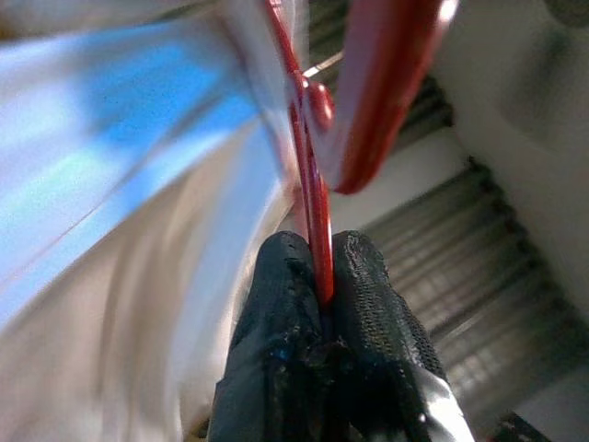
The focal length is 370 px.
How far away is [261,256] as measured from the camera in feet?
0.260

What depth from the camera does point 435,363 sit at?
0.206 ft

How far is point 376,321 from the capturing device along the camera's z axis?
2.45 inches

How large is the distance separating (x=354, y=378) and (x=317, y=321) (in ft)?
0.036

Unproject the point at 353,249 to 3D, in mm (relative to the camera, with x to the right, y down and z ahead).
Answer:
(14, 6, 79)

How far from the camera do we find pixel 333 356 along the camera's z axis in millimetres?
59

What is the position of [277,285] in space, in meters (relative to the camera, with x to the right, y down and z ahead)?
(-0.002, 0.012, 0.069)

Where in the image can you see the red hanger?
[318, 197]

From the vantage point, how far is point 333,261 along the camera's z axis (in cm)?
7.7

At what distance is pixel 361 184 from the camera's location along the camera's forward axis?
0.061 meters

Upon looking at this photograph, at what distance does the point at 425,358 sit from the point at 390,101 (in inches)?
1.61

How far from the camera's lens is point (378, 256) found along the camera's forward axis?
8.1 centimetres

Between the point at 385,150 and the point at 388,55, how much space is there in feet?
0.048

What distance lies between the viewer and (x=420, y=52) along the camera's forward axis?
49 millimetres
